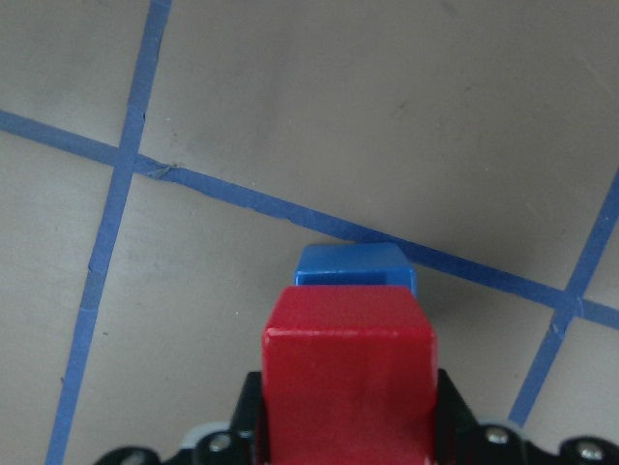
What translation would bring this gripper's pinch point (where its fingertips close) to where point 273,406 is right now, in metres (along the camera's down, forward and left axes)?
(-0.006, -0.026, 0.023)

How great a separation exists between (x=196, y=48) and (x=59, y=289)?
0.146 metres

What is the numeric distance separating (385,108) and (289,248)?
0.276 ft

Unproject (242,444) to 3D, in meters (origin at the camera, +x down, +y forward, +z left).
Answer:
(0.050, 0.106, 0.016)

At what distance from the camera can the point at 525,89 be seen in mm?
213

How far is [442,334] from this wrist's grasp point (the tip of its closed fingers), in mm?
95

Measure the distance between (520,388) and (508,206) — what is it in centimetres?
9.9

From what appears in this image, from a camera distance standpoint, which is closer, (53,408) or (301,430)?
(301,430)

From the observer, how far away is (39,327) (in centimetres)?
24.7

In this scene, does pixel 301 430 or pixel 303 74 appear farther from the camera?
pixel 303 74

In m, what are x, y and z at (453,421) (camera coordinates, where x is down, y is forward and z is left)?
(0.049, 0.116, -0.037)

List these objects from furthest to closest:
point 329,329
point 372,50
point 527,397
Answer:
1. point 527,397
2. point 372,50
3. point 329,329

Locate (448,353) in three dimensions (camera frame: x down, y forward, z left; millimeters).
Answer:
(64, 238, -72)

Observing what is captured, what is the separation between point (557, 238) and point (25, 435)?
31.3cm

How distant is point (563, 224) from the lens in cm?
22.3

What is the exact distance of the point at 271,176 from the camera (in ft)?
0.742

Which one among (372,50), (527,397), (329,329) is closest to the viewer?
(329,329)

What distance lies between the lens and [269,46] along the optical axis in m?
0.215

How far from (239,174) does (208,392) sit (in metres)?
0.121

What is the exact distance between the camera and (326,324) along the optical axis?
135 mm

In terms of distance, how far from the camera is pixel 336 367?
13.2cm

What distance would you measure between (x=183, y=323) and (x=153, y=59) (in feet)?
0.443

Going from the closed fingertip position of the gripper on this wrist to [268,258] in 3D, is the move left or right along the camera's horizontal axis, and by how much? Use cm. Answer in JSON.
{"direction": "left", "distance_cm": 3.4}

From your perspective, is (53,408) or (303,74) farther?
(53,408)

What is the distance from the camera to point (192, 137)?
0.736ft

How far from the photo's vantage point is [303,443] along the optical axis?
4.33 inches

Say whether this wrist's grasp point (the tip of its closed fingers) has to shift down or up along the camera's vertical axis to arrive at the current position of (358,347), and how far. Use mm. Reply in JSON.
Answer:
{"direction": "up", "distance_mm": 24}
